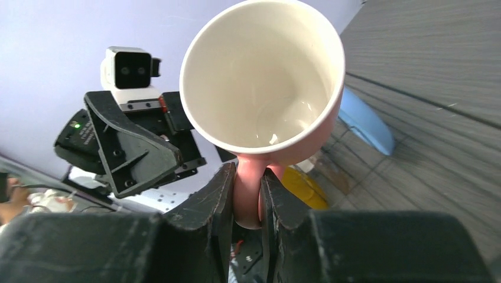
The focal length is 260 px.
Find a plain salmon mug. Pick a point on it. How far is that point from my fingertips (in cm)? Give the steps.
Where the fingertips would meet: at (246, 171), depth ~ 14.9 cm
Plain salmon mug: at (262, 79), depth ~ 16.8 cm
Forward = object depth - fingertip depth = 16.8 - 14.9 = 1.9 cm
Right of the fingertips ~ 1.0 cm
Down from the fingertips ~ -5.8 cm
Straight-line distance = sqrt(forward**2 + right**2 + down**2) = sqrt(1.9**2 + 1.0**2 + (-5.8)**2) = 6.2 cm
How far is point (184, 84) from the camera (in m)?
0.132
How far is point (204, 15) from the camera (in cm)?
68.6
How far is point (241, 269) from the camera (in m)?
0.518
